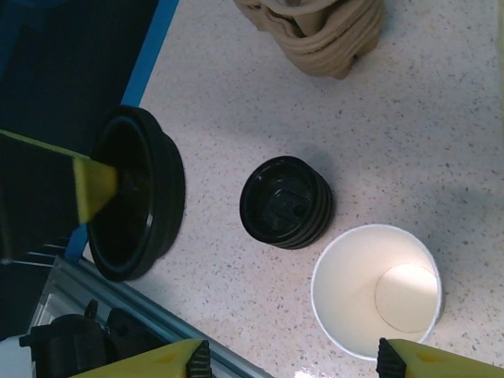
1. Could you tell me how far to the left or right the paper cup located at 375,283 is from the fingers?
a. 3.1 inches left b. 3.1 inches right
b.
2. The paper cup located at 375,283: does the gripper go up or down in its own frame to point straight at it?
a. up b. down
b.
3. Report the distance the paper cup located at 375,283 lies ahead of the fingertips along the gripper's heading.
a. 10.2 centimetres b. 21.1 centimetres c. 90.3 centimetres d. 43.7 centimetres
b.
